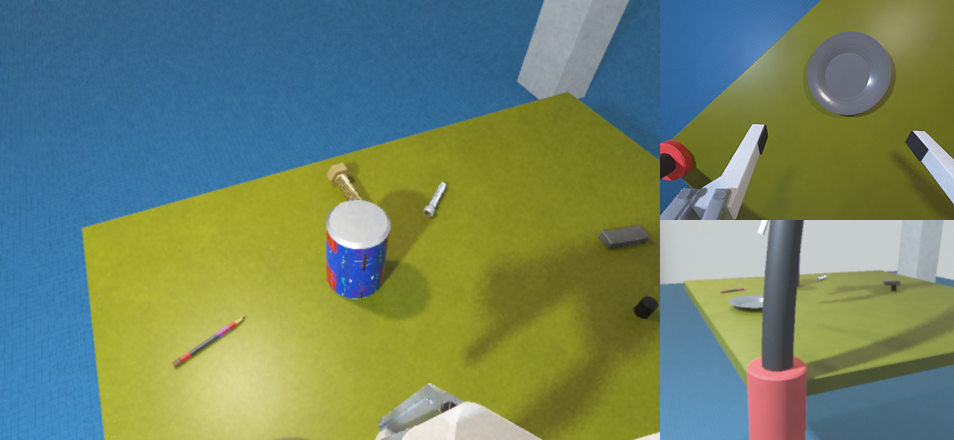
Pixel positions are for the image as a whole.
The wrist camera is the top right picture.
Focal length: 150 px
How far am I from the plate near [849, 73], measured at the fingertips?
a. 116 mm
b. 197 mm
b. 197 mm
